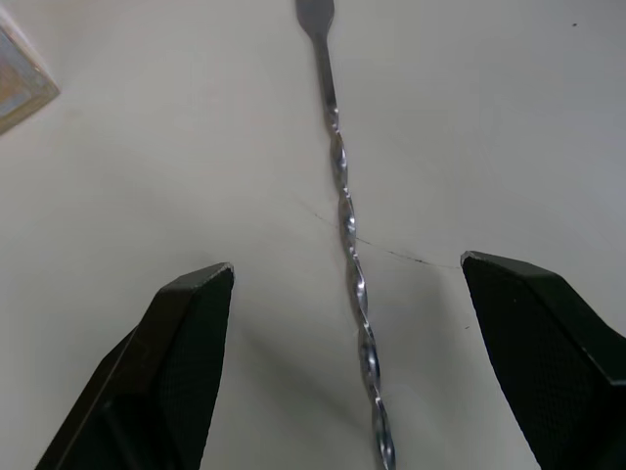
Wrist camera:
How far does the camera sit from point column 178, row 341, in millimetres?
64 mm

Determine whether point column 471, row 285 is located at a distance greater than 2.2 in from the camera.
yes

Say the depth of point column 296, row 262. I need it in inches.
4.6 in

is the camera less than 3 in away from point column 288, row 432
no

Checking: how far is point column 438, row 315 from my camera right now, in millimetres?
110 mm

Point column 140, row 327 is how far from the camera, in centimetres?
6.6 cm

